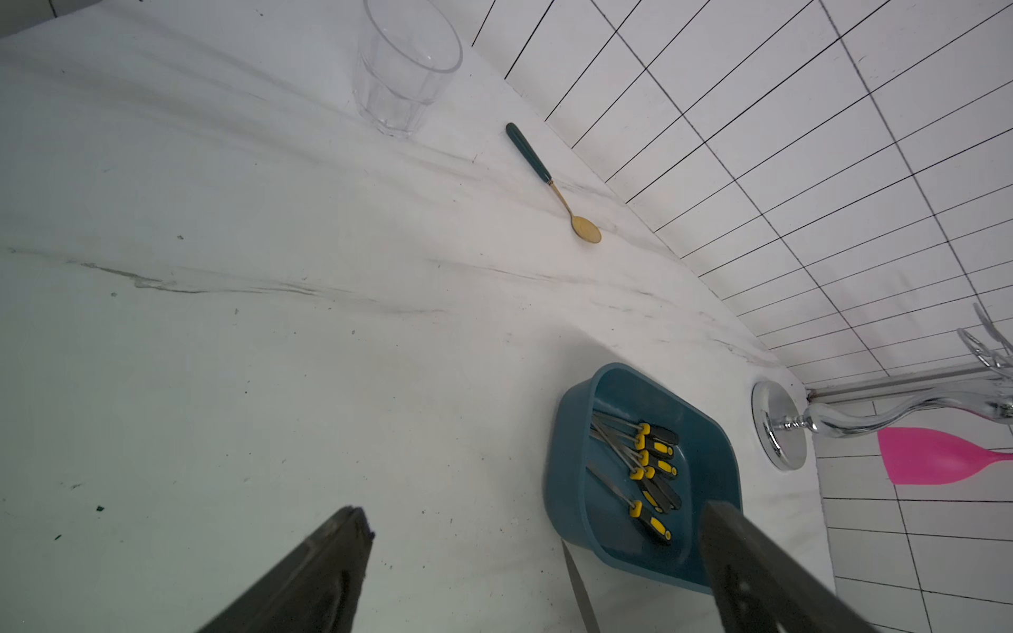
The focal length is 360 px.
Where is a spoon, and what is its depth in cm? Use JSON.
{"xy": [585, 229], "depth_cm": 49.1}
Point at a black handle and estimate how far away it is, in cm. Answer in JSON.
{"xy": [515, 135], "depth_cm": 46.3}
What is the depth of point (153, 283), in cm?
21.8
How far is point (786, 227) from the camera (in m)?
0.570
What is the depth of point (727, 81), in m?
0.454
